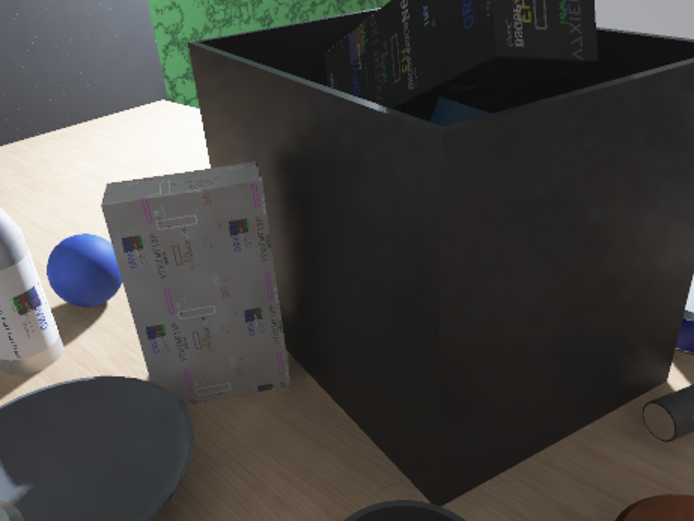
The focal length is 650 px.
Prompt: From the camera, how far is the bottle at (x=0, y=277)?
Response: 47.0 centimetres or so.

Prompt: How far from point (x=625, y=59) is the box at (x=200, y=280)?
Response: approx 29.5 centimetres

Prompt: What's the camera's distance to the ball at (x=83, y=270)?
Response: About 55.6 centimetres from the camera.

